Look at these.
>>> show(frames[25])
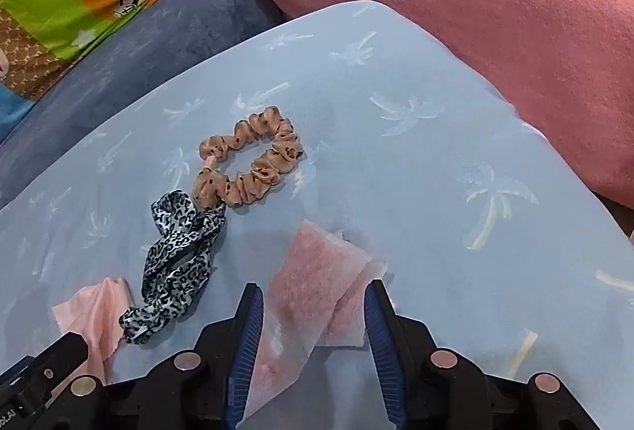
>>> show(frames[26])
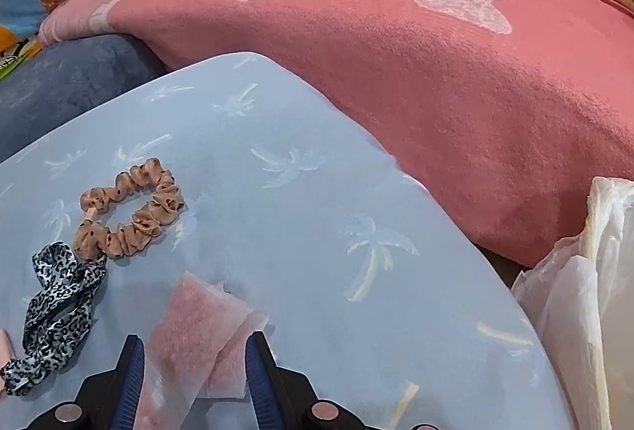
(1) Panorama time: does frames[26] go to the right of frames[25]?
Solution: yes
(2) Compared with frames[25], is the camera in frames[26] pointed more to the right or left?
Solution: right
